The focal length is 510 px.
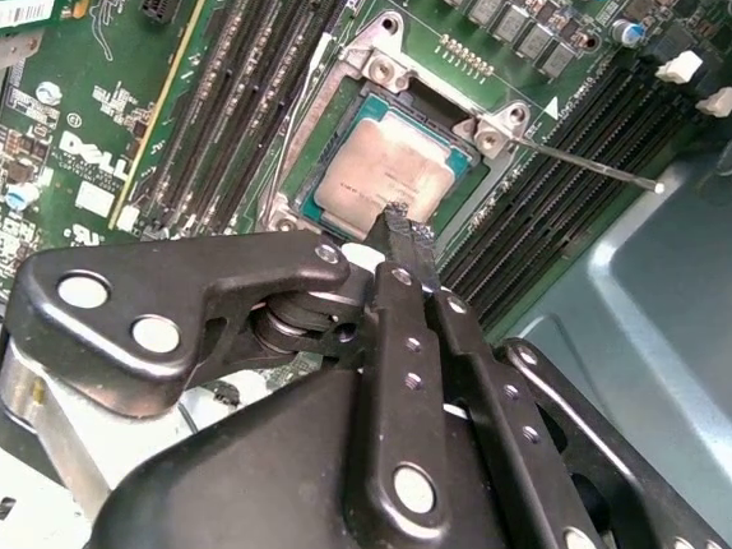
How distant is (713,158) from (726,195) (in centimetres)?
1.8

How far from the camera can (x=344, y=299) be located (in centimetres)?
10.9

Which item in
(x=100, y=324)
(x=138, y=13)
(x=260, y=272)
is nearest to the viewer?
(x=100, y=324)

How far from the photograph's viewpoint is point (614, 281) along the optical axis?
0.660 ft

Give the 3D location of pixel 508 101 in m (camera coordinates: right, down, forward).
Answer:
(0.051, -0.062, 0.183)

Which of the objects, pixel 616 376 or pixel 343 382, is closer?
pixel 343 382

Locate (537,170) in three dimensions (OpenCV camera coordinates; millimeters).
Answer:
(65, -40, 194)

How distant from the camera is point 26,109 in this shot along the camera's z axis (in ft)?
0.60

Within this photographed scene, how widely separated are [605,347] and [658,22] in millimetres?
113

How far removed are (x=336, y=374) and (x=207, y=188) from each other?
136 mm

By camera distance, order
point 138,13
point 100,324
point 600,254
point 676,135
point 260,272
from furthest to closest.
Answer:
1. point 600,254
2. point 676,135
3. point 138,13
4. point 260,272
5. point 100,324

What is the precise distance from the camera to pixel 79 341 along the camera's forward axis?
0.204 ft

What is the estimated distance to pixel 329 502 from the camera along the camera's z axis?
62 millimetres

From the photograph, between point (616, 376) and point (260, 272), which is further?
point (616, 376)

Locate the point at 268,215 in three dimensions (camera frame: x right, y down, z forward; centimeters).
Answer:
(-3.9, -2.3, 20.1)

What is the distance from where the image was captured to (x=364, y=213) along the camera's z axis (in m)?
0.20

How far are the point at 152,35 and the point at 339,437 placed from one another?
15.9 cm

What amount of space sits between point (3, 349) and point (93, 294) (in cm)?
1.7

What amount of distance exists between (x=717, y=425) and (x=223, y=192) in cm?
18.0

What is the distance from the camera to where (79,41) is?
0.17 m

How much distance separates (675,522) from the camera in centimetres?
8.8

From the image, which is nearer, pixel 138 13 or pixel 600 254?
pixel 138 13

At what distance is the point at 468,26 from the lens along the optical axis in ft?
0.56
